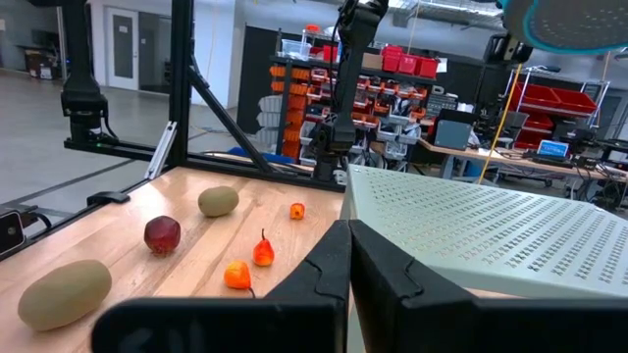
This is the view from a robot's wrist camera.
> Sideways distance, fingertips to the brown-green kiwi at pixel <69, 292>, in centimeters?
Left by 23.2 cm.
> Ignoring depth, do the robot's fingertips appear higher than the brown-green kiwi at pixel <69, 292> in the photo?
Yes.
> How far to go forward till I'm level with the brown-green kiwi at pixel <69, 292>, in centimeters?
13.1 cm.
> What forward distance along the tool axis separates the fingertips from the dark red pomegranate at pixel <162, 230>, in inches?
10.3 in.
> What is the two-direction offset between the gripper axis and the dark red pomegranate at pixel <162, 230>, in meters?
Left by 0.209 m, down by 0.151 m.
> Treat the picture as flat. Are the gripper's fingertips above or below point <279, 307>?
Above.
